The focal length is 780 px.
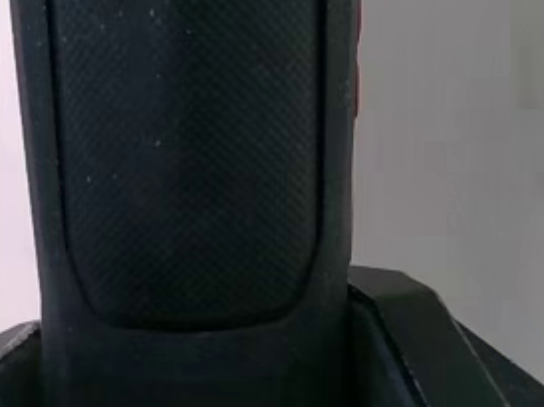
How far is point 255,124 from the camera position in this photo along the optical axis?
2.75 inches

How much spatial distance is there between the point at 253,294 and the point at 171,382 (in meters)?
0.01

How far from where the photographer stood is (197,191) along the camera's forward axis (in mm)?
70

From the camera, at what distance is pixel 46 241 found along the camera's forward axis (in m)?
0.07

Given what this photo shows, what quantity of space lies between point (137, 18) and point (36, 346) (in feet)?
0.13

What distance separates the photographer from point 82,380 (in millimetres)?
76

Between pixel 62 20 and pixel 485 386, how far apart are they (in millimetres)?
49

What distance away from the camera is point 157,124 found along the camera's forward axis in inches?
2.68

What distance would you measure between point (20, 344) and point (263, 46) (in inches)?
1.68

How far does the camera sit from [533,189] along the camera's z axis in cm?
12.4

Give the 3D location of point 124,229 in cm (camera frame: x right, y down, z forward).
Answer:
(-1.4, 0.2, 7.1)

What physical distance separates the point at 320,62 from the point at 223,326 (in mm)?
25

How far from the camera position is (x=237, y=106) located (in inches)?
2.71

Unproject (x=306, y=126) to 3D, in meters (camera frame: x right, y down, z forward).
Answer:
(0.003, -0.007, 0.072)

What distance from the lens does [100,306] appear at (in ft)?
0.24

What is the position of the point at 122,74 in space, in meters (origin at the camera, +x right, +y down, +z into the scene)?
(-0.013, -0.011, 0.068)

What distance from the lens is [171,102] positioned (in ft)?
0.22
